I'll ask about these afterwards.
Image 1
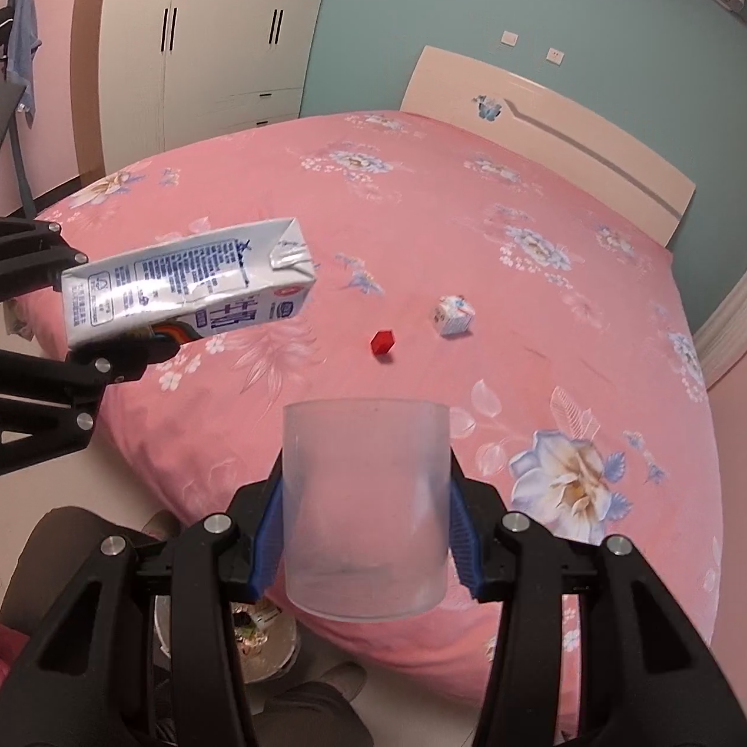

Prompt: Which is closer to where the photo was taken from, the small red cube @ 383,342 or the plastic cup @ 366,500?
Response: The plastic cup

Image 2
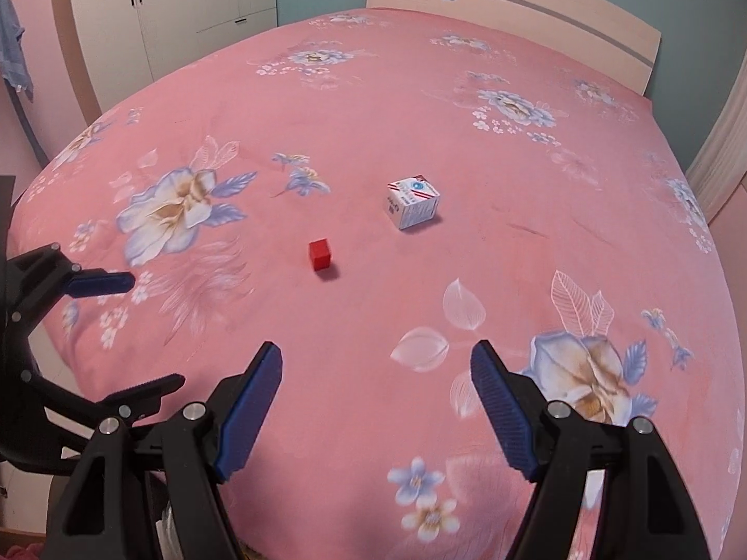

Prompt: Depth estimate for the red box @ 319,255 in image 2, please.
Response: 0.339 meters

